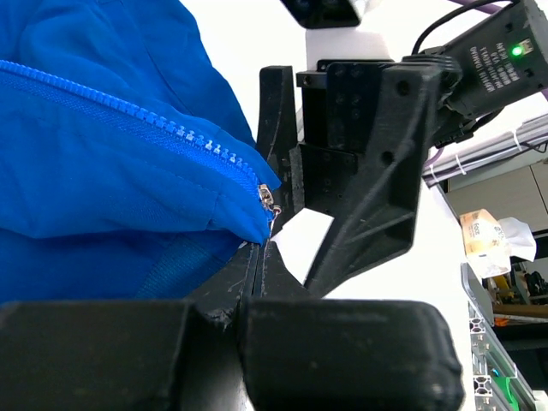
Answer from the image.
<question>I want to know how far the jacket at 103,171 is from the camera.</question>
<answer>Estimated at 0.153 metres.</answer>
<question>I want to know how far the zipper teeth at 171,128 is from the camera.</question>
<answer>Estimated at 0.145 metres.</answer>
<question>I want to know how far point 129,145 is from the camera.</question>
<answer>Estimated at 0.149 metres.</answer>
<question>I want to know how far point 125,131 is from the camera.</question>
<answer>Estimated at 0.148 metres.</answer>
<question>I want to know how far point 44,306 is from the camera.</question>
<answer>Estimated at 0.034 metres.</answer>
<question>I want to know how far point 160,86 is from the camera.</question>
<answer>Estimated at 0.281 metres.</answer>
